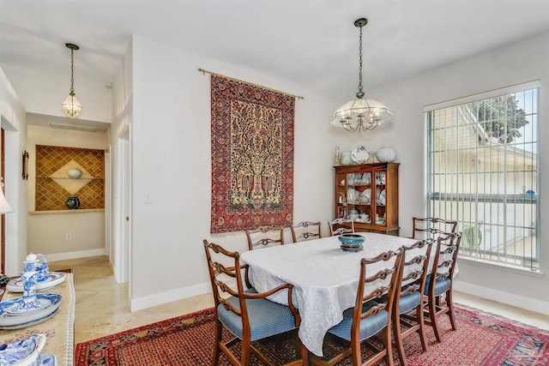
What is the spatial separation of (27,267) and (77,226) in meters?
4.11

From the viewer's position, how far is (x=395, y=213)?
13.1ft

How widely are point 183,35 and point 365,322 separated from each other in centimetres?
301

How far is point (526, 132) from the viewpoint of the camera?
116 inches

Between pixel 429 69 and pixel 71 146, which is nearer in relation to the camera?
pixel 429 69

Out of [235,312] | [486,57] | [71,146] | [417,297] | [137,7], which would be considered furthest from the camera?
[71,146]

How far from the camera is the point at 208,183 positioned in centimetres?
337

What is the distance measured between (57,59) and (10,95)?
2.28ft

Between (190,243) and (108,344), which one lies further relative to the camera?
(190,243)

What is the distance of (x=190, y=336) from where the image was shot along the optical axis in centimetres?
235

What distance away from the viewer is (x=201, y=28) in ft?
9.09

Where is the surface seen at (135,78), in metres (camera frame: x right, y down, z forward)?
(-1.42, -1.07, 2.89)

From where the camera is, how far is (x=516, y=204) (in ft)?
9.91

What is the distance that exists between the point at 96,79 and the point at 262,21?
2702 mm

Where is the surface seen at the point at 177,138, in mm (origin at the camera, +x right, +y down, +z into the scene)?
(-1077, -498, 3162)

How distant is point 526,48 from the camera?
292cm

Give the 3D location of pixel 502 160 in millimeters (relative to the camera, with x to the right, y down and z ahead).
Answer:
(2502, -245, 3113)

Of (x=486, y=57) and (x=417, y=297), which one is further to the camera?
(x=486, y=57)

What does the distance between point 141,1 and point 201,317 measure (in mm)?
2840

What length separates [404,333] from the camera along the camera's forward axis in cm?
196

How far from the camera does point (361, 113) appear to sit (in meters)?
2.69

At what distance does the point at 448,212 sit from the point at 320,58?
8.14ft

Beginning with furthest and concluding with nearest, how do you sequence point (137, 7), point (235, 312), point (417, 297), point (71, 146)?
point (71, 146) → point (137, 7) → point (417, 297) → point (235, 312)
